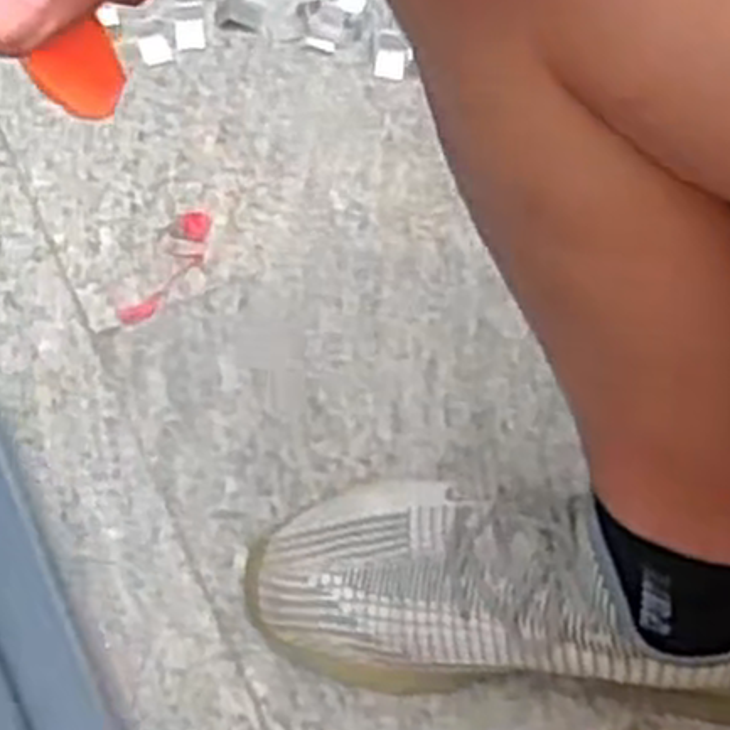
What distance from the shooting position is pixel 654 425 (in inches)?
22.22

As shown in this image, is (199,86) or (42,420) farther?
(199,86)

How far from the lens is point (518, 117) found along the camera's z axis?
432 mm

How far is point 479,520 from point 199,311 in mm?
224

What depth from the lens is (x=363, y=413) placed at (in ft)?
2.67

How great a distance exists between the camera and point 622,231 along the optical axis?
46.1 cm

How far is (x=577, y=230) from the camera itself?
46.2cm

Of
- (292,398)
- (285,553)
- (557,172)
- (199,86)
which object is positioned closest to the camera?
(557,172)

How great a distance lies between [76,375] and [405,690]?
26.3cm

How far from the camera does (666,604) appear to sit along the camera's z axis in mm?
645

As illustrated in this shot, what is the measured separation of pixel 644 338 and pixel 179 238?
40.9cm

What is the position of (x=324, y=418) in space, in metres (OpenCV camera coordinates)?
(-0.025, 0.031, 0.809)

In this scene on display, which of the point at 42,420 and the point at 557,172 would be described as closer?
the point at 557,172

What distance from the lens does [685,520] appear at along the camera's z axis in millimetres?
617

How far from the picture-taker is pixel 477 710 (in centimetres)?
74.3

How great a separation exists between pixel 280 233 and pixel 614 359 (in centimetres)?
37.7

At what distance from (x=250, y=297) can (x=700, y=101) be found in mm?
469

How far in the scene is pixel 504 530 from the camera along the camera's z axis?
69.8 centimetres

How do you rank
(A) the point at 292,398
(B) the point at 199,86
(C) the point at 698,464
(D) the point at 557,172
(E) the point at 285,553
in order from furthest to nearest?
(B) the point at 199,86, (A) the point at 292,398, (E) the point at 285,553, (C) the point at 698,464, (D) the point at 557,172

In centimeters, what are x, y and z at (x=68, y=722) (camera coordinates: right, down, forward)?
(-15.0, 17.9, 67.7)

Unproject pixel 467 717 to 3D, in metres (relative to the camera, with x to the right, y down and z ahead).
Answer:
(0.051, 0.183, 0.741)

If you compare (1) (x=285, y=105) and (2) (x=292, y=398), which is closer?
(2) (x=292, y=398)

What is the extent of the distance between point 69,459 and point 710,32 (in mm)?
500
